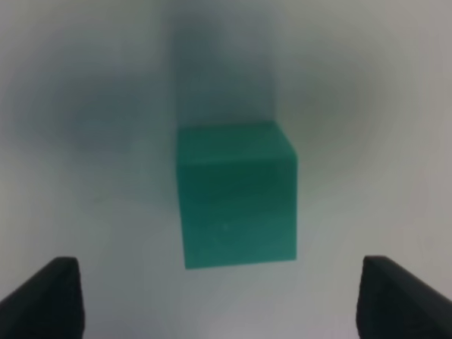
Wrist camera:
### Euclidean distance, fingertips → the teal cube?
~3.7 cm

